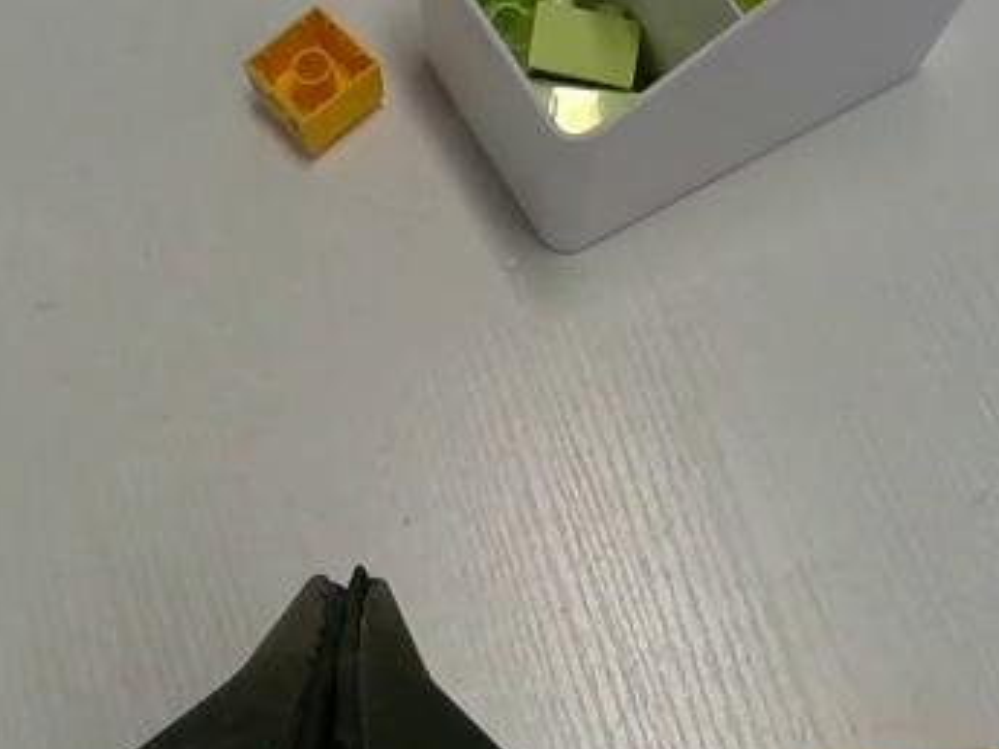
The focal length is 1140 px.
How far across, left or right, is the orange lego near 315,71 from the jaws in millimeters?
22 to the left

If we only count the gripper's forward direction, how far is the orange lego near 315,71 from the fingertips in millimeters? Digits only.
255

